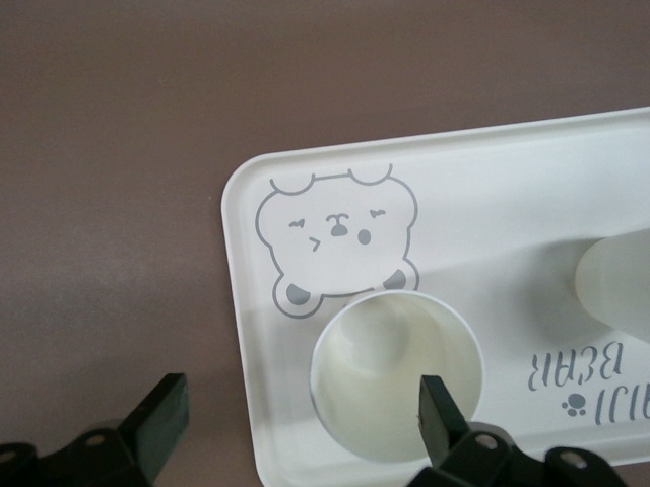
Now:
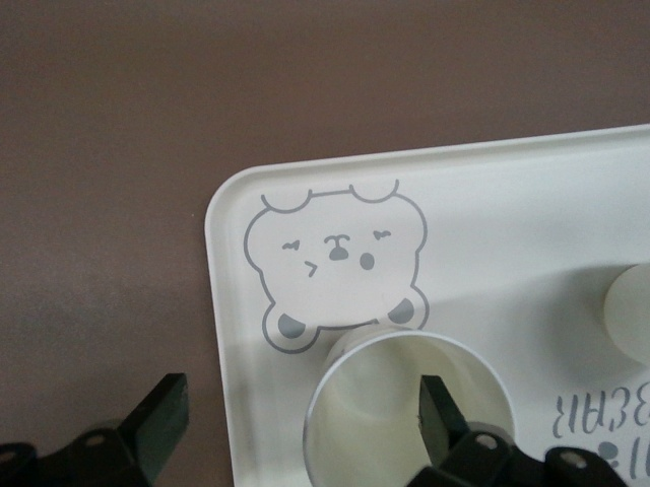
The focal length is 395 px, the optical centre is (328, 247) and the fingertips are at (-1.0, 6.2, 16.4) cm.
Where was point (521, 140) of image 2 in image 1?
[502, 127]
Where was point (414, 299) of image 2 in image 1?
[406, 270]
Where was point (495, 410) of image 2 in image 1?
[475, 367]
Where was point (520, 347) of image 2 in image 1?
[500, 311]
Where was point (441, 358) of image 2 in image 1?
[429, 322]
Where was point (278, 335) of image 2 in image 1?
[287, 302]
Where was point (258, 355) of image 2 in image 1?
[269, 320]
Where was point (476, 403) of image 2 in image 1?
[458, 362]
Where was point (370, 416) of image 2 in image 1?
[370, 373]
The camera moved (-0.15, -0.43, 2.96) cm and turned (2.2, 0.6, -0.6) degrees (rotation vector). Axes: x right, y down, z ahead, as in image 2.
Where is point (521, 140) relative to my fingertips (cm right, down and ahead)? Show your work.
In image 1: (502, 127)
Lens distortion: small
Without the rotation = (502, 127) rotated by (-2.2, -0.6, 0.6) degrees = (496, 146)
Disparity in x = 496 - 521 = -25 px
Pixels from centre = 496 - 328 = 168 px
Depth = (focal length × move right - pixels from centre × move ahead) / disparity = (395 × (-0.15) - 168 × 2.96) / (-25) = (-59.25 - 497.28) / (-25) = -556.53 / (-25) = 22.3 cm
Right of the camera ≈ 11.0 cm
Down from the camera ≈ -6.1 cm
From the fingertips = (right, down, depth) - fingertips = (11.0, -6.1, 22.3) - (-1.0, 6.2, 16.4) = (12.0, -12.3, 5.9) cm
If I closed now, would that point be between the fingertips? no
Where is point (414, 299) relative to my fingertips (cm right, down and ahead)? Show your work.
In image 1: (406, 270)
Lens distortion: small
Without the rotation = (406, 270) rotated by (-2.2, -0.6, 0.6) degrees = (402, 286)
Disparity in y = 286 - 299 = -13 px
Pixels from centre = 286 - 247 = 39 px
Depth = (focal length × move down - pixels from centre × move ahead) / disparity = (395 × (-0.43) - 39 × 2.96) / (-13) = (-169.85 - 115.44) / (-13) = -285.29 / (-13) = 21.9 cm
Right of the camera = (x - centre x) × depth / focal length = (414 - 328) × 21.9 / 395 = 4.8 cm
Down from the camera = (y - centre y) × depth / focal length = (299 - 247) × 21.9 / 395 = 2.9 cm
From the fingertips = (right, down, depth) - fingertips = (4.8, 2.9, 21.9) - (-1.0, 6.2, 16.4) = (5.8, -3.3, 5.5) cm
If I closed now, would that point be between the fingertips? no
